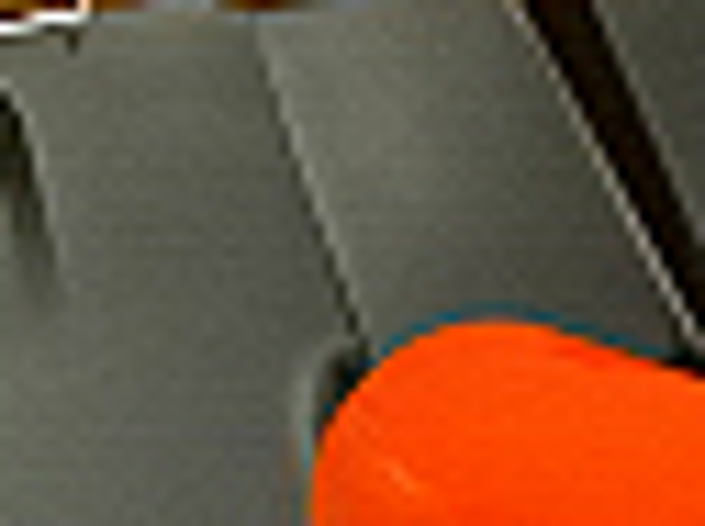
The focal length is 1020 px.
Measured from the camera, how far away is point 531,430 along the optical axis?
15.2 cm

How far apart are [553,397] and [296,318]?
0.981ft

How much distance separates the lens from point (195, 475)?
1.375 feet

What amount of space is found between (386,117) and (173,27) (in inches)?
4.83

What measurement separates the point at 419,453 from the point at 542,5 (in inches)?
18.89

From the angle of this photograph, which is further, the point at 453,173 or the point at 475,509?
the point at 453,173

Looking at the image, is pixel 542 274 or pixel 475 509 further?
pixel 542 274

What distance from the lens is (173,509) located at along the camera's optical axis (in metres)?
0.412

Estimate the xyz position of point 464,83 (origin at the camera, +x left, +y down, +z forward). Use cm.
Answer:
(-5.8, -9.8, 56.6)

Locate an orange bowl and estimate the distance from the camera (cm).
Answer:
[665, 520], 12.3 cm

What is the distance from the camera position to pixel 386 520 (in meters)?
0.156

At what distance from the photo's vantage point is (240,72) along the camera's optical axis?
484mm

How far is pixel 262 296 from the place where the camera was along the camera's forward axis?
1.479 ft

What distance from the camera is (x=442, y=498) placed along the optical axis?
15.0 cm

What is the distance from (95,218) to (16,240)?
36 mm

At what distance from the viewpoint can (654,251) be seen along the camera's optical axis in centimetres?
55.5

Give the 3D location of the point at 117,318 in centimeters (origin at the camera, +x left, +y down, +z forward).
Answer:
(10.1, 2.4, 42.6)
